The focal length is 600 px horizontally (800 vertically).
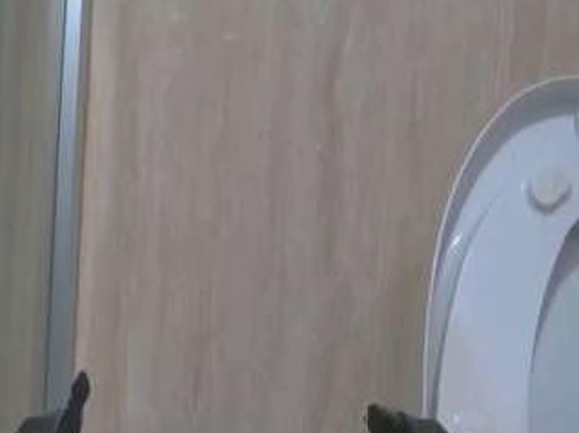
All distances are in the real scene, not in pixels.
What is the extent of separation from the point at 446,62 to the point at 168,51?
39.5 cm

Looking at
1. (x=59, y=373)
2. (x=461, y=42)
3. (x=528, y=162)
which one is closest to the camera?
(x=528, y=162)

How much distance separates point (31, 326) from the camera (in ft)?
2.37

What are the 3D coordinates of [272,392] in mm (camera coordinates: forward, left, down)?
(828, 28, 185)

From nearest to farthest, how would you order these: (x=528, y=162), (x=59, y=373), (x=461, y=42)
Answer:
1. (x=528, y=162)
2. (x=59, y=373)
3. (x=461, y=42)

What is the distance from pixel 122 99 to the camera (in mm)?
812

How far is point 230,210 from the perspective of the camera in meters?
0.83

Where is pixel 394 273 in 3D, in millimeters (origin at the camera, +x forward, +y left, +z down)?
(864, -143, 62)

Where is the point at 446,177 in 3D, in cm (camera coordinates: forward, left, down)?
(87.7, -21.7, -4.0)

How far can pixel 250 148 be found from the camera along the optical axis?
838 millimetres

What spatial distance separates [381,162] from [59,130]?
448mm

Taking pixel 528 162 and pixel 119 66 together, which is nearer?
pixel 528 162

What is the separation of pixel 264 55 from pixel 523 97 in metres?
0.35

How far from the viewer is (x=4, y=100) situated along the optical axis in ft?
1.96

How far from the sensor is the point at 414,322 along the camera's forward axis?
0.87 m

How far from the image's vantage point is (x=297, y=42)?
85.2cm

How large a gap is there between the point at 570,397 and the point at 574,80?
0.804 feet

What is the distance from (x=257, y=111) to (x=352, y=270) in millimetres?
215

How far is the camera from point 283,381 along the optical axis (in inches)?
32.74

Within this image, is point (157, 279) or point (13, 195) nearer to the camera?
point (13, 195)

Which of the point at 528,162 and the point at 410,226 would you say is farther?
the point at 410,226

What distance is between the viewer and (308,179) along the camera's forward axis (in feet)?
2.79

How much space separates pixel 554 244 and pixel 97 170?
561mm
